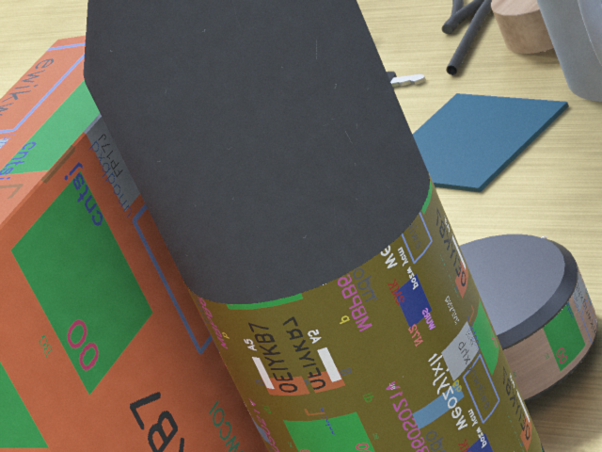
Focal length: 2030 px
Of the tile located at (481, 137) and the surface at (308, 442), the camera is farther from the tile located at (481, 137).
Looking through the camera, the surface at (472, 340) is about 66.8 cm away.
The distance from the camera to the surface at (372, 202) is 62.7 cm.
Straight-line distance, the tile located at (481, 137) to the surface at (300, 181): 40.2 cm.
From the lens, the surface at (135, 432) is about 66.0 cm away.
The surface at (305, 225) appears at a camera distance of 62.0 cm.
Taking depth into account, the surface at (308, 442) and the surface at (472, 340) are 6.3 cm apart.
